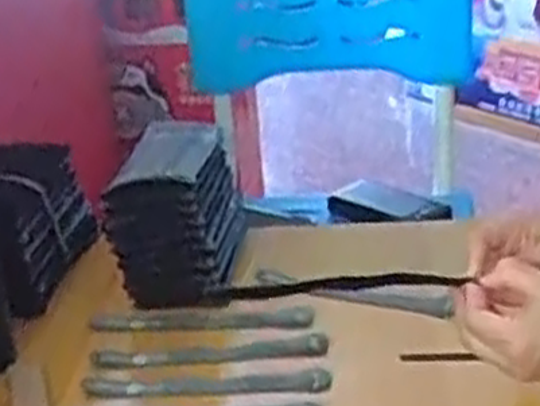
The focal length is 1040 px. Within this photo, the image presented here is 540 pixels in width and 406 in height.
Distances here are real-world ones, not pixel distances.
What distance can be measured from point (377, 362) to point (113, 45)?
0.938m

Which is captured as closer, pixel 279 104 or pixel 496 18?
pixel 496 18

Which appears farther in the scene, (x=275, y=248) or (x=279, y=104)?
(x=279, y=104)

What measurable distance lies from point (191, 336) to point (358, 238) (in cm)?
20.6

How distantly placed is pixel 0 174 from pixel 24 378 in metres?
0.210

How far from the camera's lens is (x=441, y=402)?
2.712 feet

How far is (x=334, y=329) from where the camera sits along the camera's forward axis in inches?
34.86

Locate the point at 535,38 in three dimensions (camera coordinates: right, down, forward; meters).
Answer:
(0.679, -0.419, 2.712)

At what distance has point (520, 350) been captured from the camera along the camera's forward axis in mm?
675

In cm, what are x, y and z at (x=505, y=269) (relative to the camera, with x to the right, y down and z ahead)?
(15.8, 4.4, 70.1)

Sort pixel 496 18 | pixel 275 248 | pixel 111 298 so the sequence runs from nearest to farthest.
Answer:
pixel 111 298
pixel 275 248
pixel 496 18

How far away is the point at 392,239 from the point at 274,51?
0.485m

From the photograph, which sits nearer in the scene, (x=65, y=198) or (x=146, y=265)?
(x=146, y=265)

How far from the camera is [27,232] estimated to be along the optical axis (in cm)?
98.5

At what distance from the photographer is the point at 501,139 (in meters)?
2.832

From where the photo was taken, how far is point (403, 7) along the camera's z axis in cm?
126.3

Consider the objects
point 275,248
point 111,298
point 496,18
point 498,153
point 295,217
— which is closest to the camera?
point 111,298

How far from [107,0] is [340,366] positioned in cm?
91.0

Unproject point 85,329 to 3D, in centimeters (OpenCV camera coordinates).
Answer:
(-16.1, 11.0, 89.8)

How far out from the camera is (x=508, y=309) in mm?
694

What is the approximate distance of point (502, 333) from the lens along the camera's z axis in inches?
26.55

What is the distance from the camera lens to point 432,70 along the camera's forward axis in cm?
145.3

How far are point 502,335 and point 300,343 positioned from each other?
244 millimetres
